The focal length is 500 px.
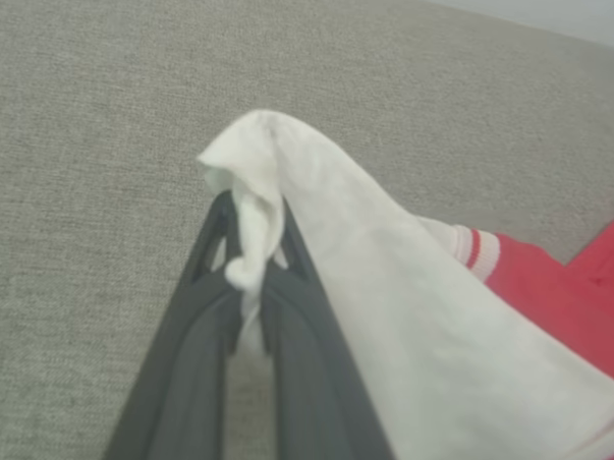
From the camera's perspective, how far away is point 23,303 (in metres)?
0.161

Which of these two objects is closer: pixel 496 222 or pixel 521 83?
pixel 496 222

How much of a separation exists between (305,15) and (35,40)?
0.182 metres

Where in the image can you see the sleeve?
(434, 367)

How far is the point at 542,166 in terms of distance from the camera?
293mm

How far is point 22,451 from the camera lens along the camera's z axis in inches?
5.57

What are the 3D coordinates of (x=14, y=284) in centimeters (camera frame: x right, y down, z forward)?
(-9.8, 1.8, 16.4)

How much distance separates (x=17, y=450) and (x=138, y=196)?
9.6 cm

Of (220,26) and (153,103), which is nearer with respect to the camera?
(153,103)

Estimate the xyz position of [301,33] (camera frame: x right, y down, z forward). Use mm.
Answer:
(-3, -132, 320)

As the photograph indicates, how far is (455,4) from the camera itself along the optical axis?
0.620m

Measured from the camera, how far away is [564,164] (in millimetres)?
302

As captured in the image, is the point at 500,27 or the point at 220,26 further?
the point at 500,27

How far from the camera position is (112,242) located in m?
0.183

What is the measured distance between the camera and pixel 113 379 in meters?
0.158

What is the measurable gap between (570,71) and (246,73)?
0.275m

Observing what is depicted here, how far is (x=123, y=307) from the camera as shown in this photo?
171mm

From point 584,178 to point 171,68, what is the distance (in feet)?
0.798
